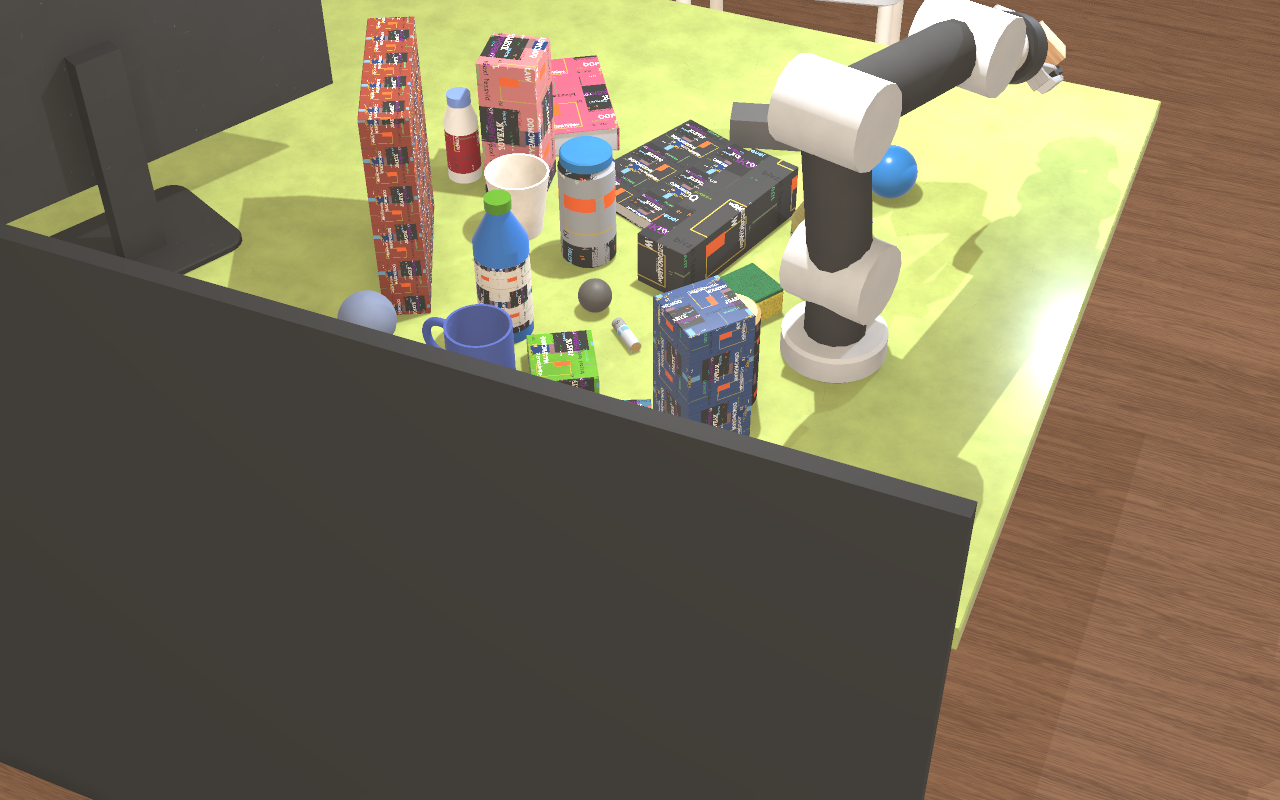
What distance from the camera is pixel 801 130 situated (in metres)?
1.641

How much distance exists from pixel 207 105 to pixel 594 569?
0.837 m

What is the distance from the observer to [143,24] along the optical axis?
1.907m

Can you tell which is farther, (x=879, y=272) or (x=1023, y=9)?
(x=1023, y=9)

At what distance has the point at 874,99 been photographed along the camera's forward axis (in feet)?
5.273

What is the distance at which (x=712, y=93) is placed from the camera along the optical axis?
2.322m

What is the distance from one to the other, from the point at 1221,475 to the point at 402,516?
5.458 ft

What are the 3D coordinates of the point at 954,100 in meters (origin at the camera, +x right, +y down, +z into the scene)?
(0.429, -0.409, 2.304)

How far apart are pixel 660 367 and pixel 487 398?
0.260m

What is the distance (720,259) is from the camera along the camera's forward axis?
6.576ft

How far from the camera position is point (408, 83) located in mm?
1839

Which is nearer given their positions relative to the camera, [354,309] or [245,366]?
[245,366]

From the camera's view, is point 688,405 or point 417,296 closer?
point 688,405

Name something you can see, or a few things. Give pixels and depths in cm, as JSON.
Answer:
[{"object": "jar", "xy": [587, 201], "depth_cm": 195.6}]

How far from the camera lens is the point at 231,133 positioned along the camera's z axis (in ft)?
7.394

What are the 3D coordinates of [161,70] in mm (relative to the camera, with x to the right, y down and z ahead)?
(-554, -381, 1954)

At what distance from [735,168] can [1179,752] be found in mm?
1058

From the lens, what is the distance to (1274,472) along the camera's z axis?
2795 millimetres
